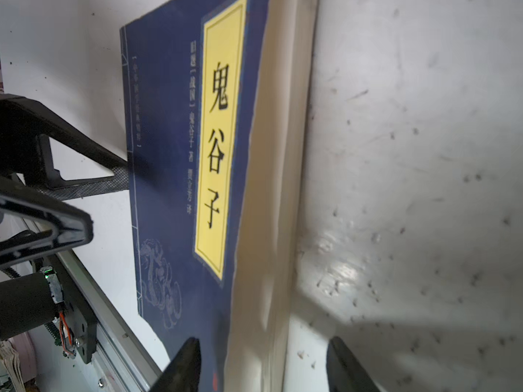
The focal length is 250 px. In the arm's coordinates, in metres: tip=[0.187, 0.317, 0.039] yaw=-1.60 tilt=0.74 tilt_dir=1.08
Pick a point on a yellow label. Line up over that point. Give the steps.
Yellow label: pixel (224, 28)
Where the gripper would land: (289, 323)
Offset right in the image ≈ -0.016 m
Offset up in the image ≈ 0.110 m
Image right, in the arm's axes = (cos(yaw), sin(yaw)) = (cos(-1.60), sin(-1.60)) = (-0.029, -1.000)
Image up, in the arm's axes = (-sin(yaw), cos(yaw)) = (1.000, -0.029)
Move = offset right × image right + offset up × image up = -0.016 × (-0.029, -1.000) + 0.110 × (1.000, -0.029) = (0.110, 0.013) m
New position = tip + move = (0.187, 0.317) + (0.110, 0.013) = (0.297, 0.330) m
Distance to move = √(0.110² + 0.013²) = 0.111 m
Lined up before moving (within 0.02 m)? 0.111 ≥ 0.02, so no
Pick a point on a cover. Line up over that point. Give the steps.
Cover: pixel (193, 46)
Where the gripper would land: (289, 323)
Offset right in the image ≈ -0.038 m
Offset up in the image ≈ 0.111 m
Image right, in the arm's axes = (cos(yaw), sin(yaw)) = (cos(-1.60), sin(-1.60)) = (-0.029, -1.000)
Image up, in the arm's axes = (-sin(yaw), cos(yaw)) = (1.000, -0.029)
Move = offset right × image right + offset up × image up = -0.038 × (-0.029, -1.000) + 0.111 × (1.000, -0.029) = (0.112, 0.035) m
New position = tip + move = (0.187, 0.317) + (0.112, 0.035) = (0.299, 0.352) m
Distance to move = √(0.112² + 0.035²) = 0.117 m
Lined up before moving (within 0.02 m)? 0.117 ≥ 0.02, so no
